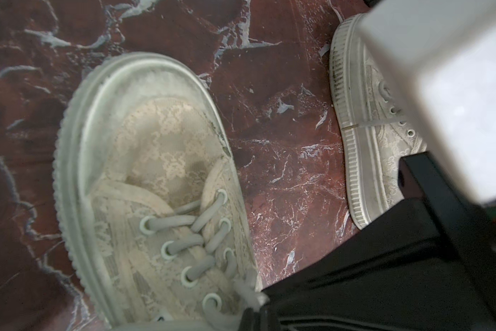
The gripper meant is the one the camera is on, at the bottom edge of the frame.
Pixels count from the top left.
### What is the separation between the fingertips and the marble at column 17, row 29? Reply in plain English.
The marble at column 17, row 29 is 18.8 cm away.

### Relative move from jaws to the shoe at column 381, row 138? Reply in plain English.
The move is 13.7 cm right, 0.8 cm up and 19.4 cm forward.

